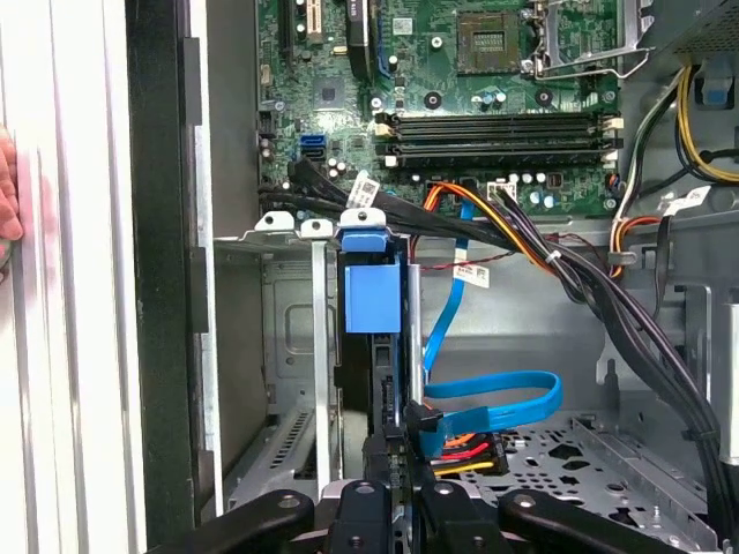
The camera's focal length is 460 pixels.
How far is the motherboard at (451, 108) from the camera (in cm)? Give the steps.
Real size ≈ 24.4 cm
Endpoints: (260, 108), (617, 108)
Size in pixels = 617 - 260 = 357 px
Distance = focal length × real size / size in pixels = 460 × 24.4 / 357 = 31.4 cm
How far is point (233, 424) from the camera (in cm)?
24.5
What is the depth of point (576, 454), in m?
0.281
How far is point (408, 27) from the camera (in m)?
0.313
